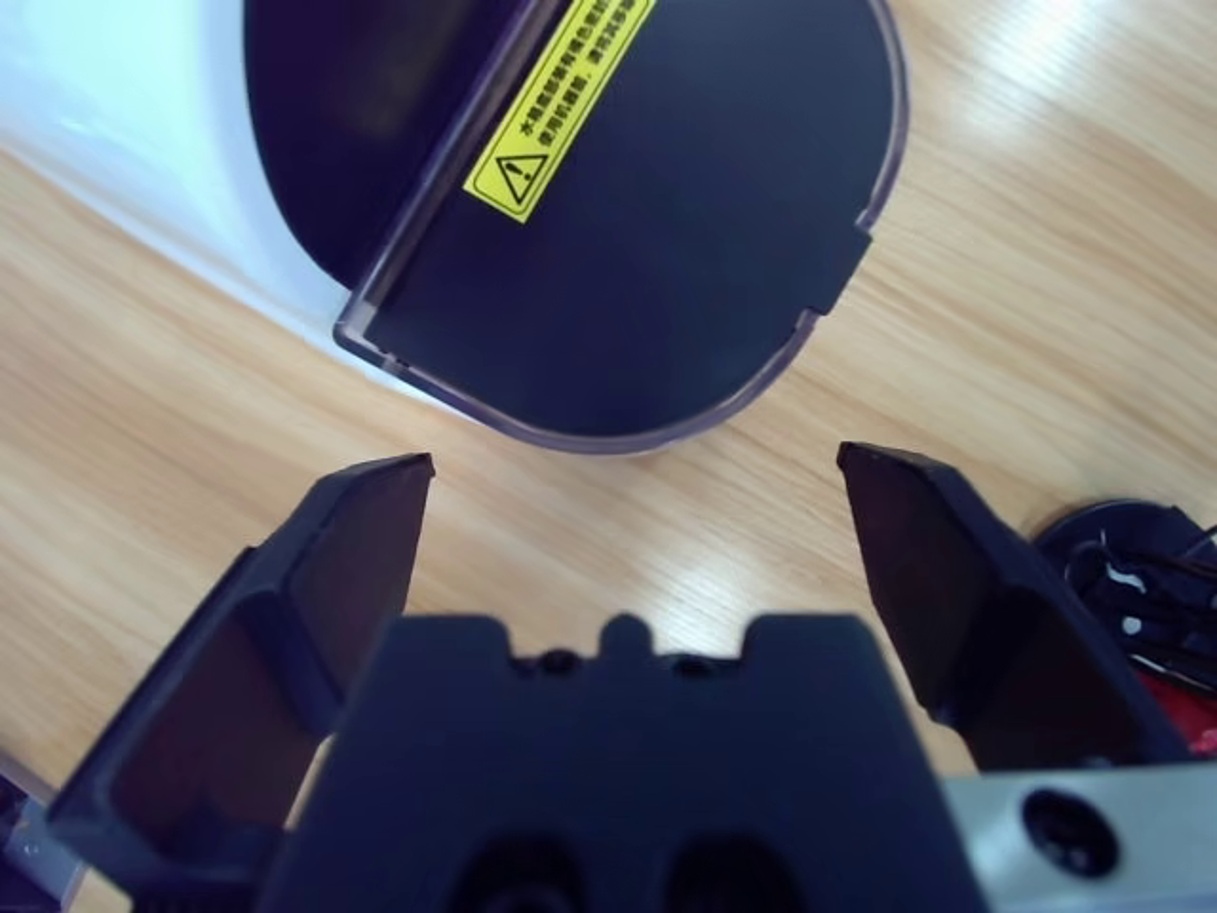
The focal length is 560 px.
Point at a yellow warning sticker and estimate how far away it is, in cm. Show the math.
Position in the image: (518, 166)
Edge pixels: (530, 78), (589, 113)
Size in the image = √((589 - 530)² + (113 - 78)²) = 69 px
True size ≈ 1.2 cm
Distance = focal length × true size / size in the image = 560 × 1.2 / 69 = 9.7 cm
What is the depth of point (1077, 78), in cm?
25.8
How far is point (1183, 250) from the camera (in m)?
0.257
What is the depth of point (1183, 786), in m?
0.049
